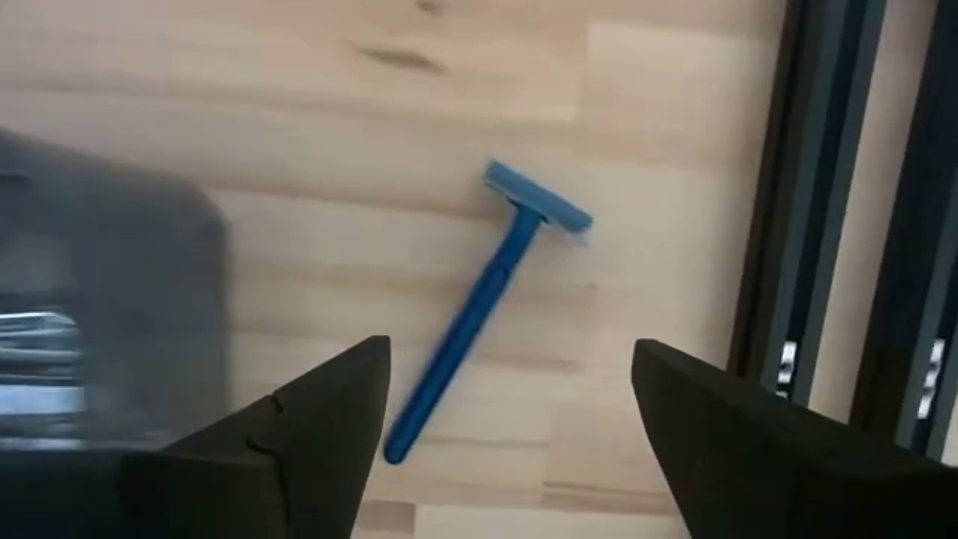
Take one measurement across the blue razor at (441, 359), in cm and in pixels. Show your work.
Physical size ≈ 11.4 cm
Edges: (385, 454), (544, 188)
Size in the image = sqrt((544 - 385)^2 + (454 - 188)^2) = 310 px
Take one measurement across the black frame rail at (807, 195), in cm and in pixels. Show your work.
Physical size ≈ 3.0 cm
Edges: (758, 186), (845, 203)
Size in the image = sqrt((845 - 758)^2 + (203 - 186)^2) = 89 px
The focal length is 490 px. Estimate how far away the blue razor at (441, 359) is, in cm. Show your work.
Distance from the camera = focal length * physical size / size in the image = 490 * 11.4 / 310 = 18.0 cm
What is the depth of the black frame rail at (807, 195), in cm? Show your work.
Distance from the camera = focal length * physical size / size in the image = 490 * 3.0 / 89 = 16.5 cm
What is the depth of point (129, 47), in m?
0.16
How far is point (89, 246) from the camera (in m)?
0.17
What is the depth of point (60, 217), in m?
0.17
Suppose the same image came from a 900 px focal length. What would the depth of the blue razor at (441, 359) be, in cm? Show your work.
Distance from the camera = focal length * physical size / size in the image = 900 * 11.4 / 310 = 33.1 cm
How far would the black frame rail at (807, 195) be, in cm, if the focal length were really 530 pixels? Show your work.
Distance from the camera = focal length * physical size / size in the image = 530 * 3.0 / 89 = 17.9 cm
